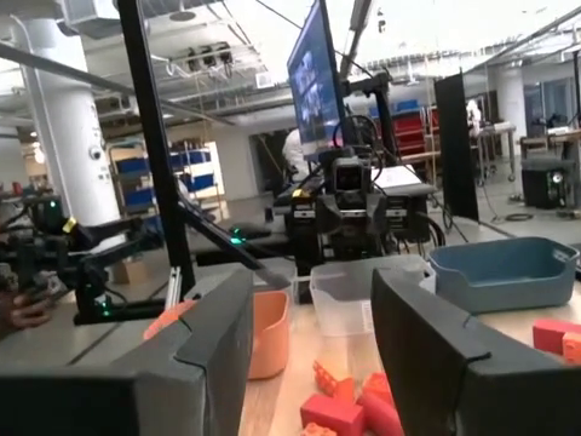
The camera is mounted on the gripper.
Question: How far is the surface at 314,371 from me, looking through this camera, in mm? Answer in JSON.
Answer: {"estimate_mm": 538}

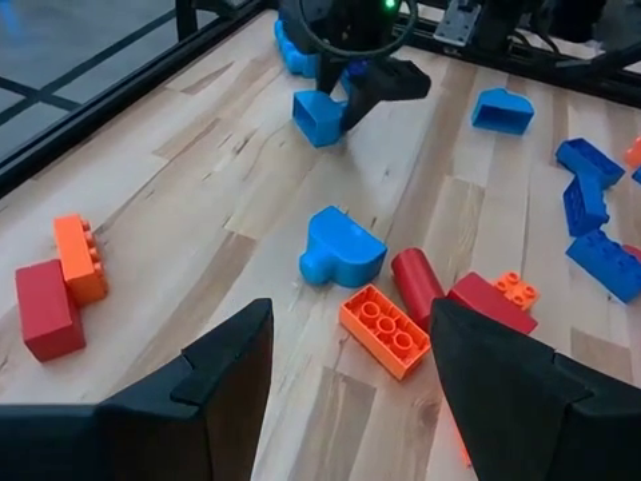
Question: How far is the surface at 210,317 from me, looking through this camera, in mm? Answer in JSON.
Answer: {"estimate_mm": 321}

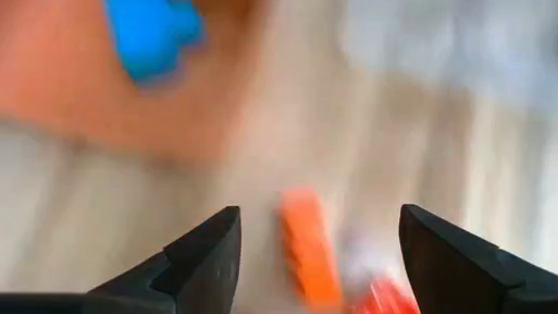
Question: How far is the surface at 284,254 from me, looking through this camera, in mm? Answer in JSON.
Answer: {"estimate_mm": 219}

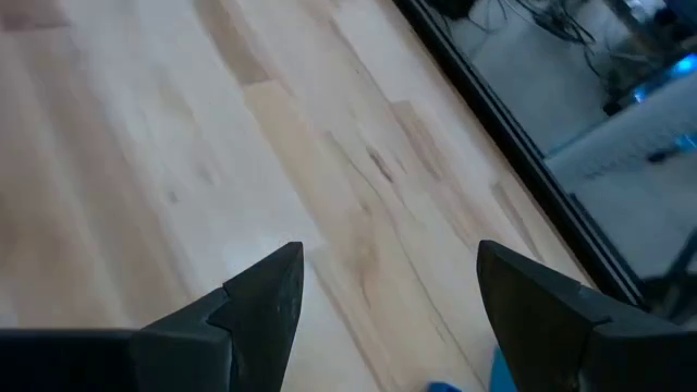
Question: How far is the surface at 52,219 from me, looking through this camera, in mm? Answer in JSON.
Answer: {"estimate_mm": 209}

